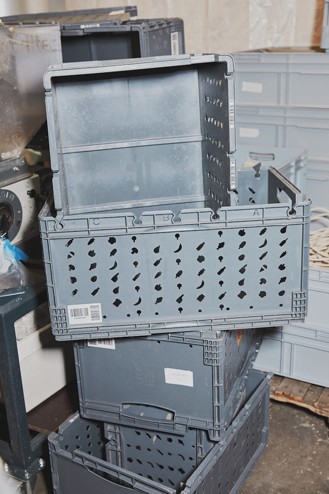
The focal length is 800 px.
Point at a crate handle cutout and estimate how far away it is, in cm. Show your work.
Pixel: (144, 413)
Edge pixels: (120, 408), (174, 415)
Apparent size = √((174 - 120)² + (415 - 408)²) = 54 px
Actual size ≈ 14.1 cm
Depth = focal length · actual size / apparent size = 800 · 14.1 / 54 = 208.9 cm
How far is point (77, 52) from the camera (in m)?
2.458
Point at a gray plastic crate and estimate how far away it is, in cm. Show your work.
Pixel: (181, 265)
Edge pixels: (48, 285), (307, 247)
Apparent size = √((307 - 48)² + (285 - 247)²) = 262 px
Actual size ≈ 60.2 cm
Depth = focal length · actual size / apparent size = 800 · 60.2 / 262 = 183.8 cm
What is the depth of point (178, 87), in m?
2.072
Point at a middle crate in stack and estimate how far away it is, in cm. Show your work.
Pixel: (167, 379)
Edge pixels: (79, 385), (247, 375)
Apparent size = √((247 - 79)² + (385 - 375)²) = 168 px
Actual size ≈ 43.3 cm
Depth = focal length · actual size / apparent size = 800 · 43.3 / 168 = 206.2 cm
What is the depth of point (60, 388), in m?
2.483
